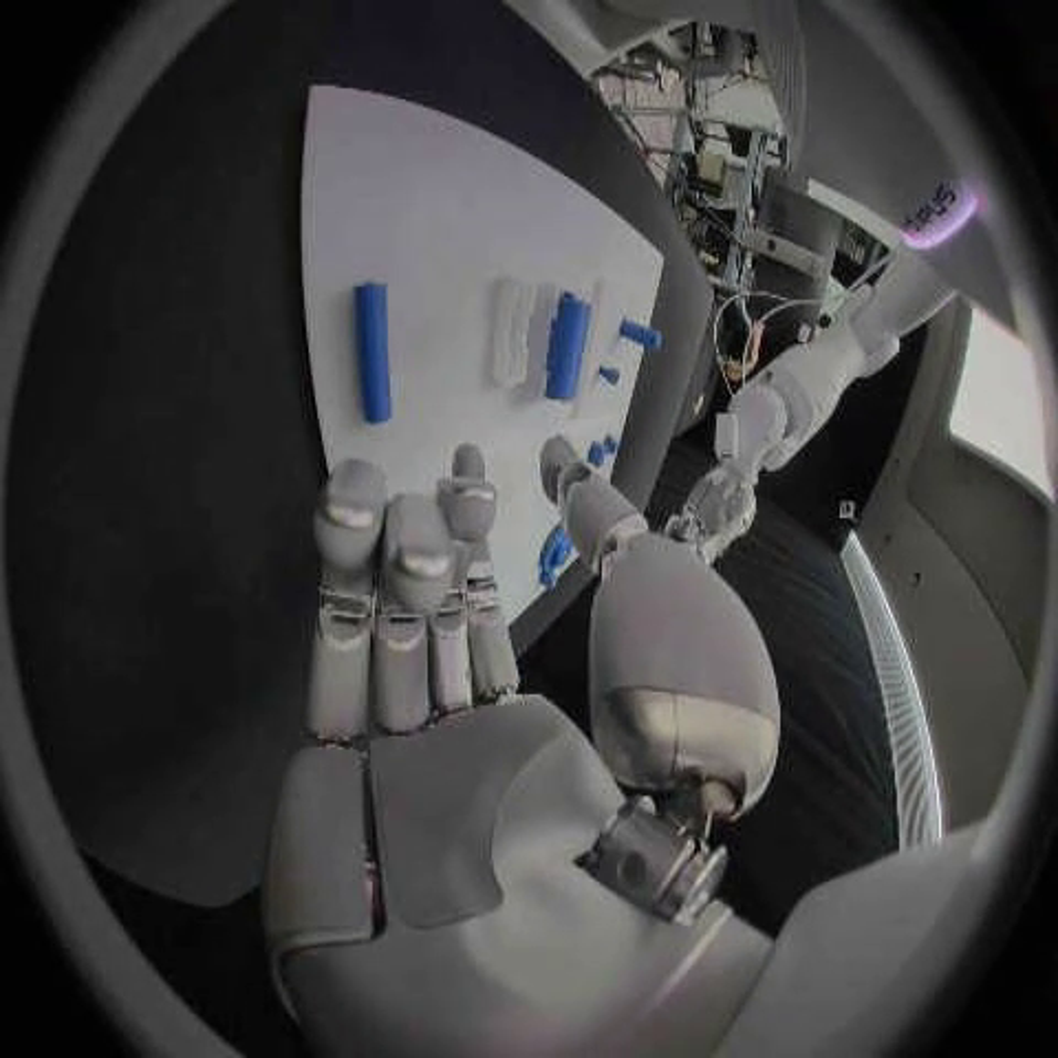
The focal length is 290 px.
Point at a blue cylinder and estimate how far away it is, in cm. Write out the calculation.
Position in the image: (373, 325)
Opposite edges: (370, 283), (375, 421)
Apparent span = √((375 − 370)² + (421 − 283)²) = 138 px
Real span ≈ 4.9 cm
Depth = focal length × real span ÷ apparent span = 290 × 4.9 ÷ 138 = 10.3 cm
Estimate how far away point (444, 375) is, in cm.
15.6
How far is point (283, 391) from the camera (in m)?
0.099
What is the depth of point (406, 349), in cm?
13.2
